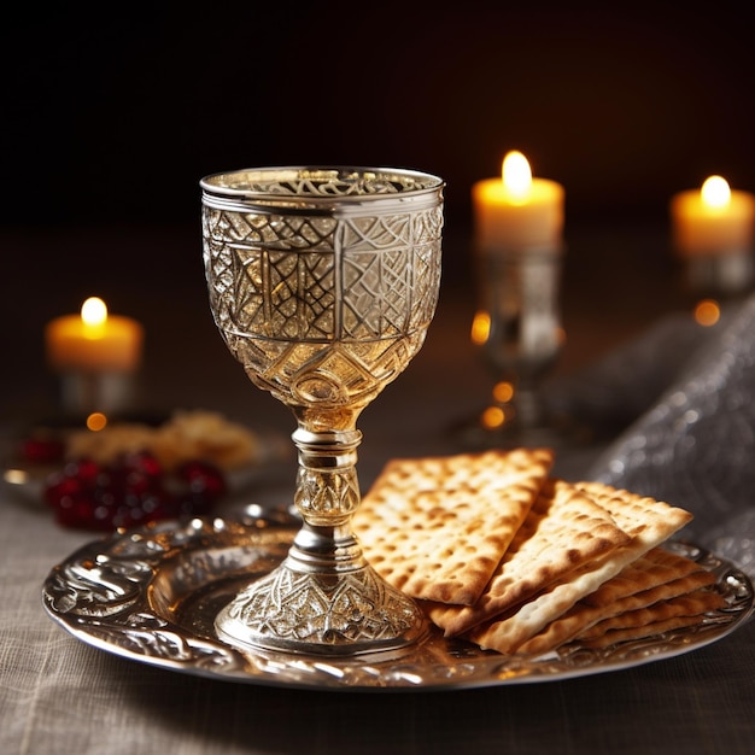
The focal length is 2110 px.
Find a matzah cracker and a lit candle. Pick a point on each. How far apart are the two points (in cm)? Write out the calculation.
Matzah cracker: at (590, 574), depth ≈ 63.5 cm
Lit candle: at (518, 209), depth ≈ 100.9 cm
Offset in the image plane ≈ 14.0 cm
Depth offset = 100.9 - 63.5 = 37.4 cm
Total distance = √(offset in the image plane² + depth offset²) = √(14.0² + 37.4²) = 39.9 cm
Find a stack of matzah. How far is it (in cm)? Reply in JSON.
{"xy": [527, 554], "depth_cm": 66.4}
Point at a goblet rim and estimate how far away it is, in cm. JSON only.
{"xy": [308, 198], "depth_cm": 61.7}
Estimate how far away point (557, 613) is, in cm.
62.9
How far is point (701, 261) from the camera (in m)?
1.153
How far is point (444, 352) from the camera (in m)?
1.176
